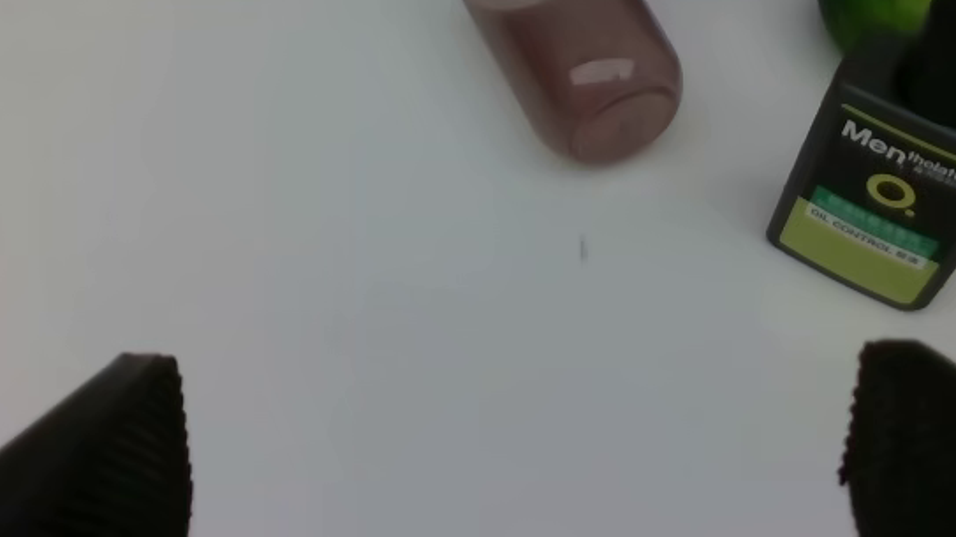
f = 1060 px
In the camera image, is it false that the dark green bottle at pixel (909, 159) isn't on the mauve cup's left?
no

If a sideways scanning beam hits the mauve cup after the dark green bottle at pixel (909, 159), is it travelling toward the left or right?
left

